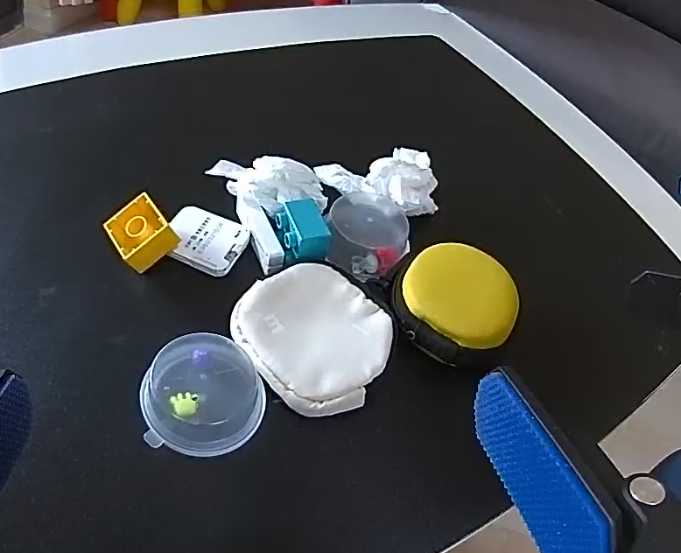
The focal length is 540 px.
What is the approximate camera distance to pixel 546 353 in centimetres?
31.8

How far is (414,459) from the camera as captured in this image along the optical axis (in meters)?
0.258

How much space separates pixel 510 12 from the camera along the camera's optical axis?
758 mm

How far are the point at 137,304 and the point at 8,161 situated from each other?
16.9 cm

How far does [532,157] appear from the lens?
1.500 ft

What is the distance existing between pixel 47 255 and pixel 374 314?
0.195 meters

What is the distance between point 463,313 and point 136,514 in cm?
19.3

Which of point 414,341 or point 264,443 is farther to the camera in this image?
point 414,341

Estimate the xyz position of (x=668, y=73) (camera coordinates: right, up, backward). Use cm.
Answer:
(60.4, 33.9, -78.7)

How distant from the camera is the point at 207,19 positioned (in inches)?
20.57

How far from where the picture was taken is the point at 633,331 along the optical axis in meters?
0.345

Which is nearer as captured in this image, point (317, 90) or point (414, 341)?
point (414, 341)

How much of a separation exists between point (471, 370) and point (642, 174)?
0.344m

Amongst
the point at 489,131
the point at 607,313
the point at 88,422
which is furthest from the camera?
the point at 489,131

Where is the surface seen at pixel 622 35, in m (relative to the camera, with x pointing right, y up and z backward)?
(0.563, 0.439, -0.860)

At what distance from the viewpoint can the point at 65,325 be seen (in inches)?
10.29

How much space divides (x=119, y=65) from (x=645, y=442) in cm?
99.8

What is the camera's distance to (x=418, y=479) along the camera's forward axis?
252 mm

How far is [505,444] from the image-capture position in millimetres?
106

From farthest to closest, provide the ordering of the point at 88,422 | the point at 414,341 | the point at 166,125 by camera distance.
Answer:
the point at 166,125 → the point at 414,341 → the point at 88,422

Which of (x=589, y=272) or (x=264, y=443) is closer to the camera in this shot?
(x=264, y=443)

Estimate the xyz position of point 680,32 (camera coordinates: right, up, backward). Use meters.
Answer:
(0.816, 0.526, -0.972)

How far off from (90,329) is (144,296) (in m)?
0.037
